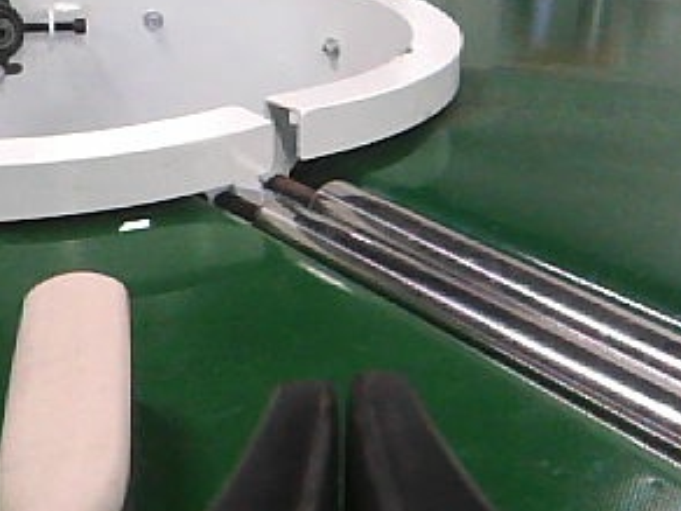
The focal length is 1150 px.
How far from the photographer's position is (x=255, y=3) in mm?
1085

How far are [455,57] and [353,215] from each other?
0.716ft

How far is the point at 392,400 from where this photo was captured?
0.11 meters

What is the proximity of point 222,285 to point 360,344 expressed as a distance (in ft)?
0.27

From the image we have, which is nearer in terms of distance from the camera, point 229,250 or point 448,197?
point 229,250

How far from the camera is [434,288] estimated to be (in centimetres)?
56.3

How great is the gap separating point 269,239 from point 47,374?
0.823ft

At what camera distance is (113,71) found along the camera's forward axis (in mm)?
1125

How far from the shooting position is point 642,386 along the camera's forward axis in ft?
1.59

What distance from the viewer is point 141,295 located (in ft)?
1.79

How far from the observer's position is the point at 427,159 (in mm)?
742

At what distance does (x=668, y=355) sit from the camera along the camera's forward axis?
0.51 metres

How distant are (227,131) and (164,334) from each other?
0.17m

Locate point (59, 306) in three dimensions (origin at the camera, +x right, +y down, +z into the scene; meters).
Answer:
(-0.098, 0.018, 0.406)

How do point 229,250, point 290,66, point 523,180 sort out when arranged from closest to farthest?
point 229,250 < point 523,180 < point 290,66

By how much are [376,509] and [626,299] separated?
49.1 cm

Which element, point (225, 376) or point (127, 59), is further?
point (127, 59)

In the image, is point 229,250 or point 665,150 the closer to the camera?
point 229,250

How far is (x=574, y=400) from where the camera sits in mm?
475

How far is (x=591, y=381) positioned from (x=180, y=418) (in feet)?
0.56

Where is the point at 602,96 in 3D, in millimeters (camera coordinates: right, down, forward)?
(201, -122, 880)

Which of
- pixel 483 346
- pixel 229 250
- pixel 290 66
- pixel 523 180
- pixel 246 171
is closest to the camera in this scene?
pixel 483 346

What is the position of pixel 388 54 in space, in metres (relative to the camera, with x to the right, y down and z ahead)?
(0.040, -0.166, 0.943)
